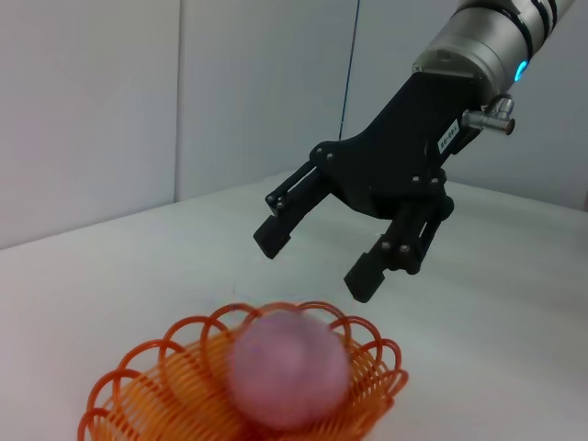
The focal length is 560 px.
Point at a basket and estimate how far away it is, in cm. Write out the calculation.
Position in the image: (178, 401)
Edges: (112, 371), (404, 371)
Size in the image = 404 - 112 = 292 px
Physical size ~ 15.4 cm
Depth = focal length * physical size / size in the image = 560 * 15.4 / 292 = 29.5 cm
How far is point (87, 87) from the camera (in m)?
0.50
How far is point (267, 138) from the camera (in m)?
0.74
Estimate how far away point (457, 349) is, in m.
0.39
